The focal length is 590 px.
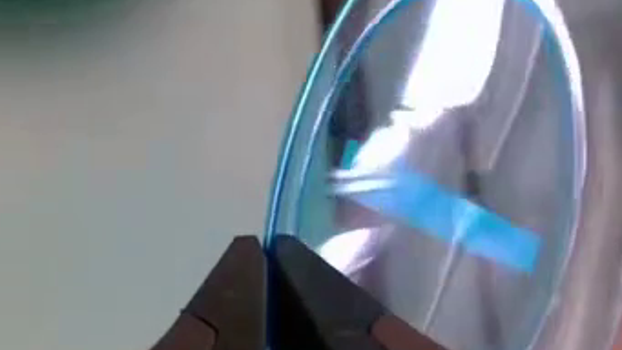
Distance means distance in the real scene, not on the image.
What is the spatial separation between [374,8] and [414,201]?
4.6 centimetres

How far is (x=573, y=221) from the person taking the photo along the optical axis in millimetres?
182

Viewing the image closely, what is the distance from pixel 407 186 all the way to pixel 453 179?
0.048 feet

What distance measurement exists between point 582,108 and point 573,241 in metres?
0.04

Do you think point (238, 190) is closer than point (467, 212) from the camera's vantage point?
No

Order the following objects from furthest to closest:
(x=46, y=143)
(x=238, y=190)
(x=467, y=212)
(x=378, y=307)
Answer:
(x=238, y=190) > (x=46, y=143) > (x=467, y=212) > (x=378, y=307)

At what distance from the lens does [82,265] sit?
0.24m

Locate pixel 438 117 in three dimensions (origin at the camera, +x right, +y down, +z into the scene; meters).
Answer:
(0.029, -0.014, 0.148)

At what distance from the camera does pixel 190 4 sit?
299 mm

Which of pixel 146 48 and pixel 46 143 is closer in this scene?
pixel 46 143

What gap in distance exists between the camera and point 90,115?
0.26 m

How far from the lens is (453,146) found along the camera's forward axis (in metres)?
0.15

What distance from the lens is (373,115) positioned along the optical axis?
137 mm

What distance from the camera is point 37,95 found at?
242 millimetres

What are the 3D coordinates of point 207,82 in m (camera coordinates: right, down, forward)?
(-0.054, -0.047, 0.298)

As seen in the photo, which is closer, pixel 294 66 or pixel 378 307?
pixel 378 307

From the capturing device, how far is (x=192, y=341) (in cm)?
6.5

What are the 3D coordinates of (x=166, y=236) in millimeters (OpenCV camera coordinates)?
(-68, 29, 272)

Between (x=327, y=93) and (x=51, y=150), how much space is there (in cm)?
16.3

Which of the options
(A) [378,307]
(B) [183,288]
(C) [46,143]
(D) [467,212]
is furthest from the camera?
(B) [183,288]

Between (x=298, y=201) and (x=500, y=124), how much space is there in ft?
0.21

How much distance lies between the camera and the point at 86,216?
249 millimetres

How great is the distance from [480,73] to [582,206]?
0.186 ft
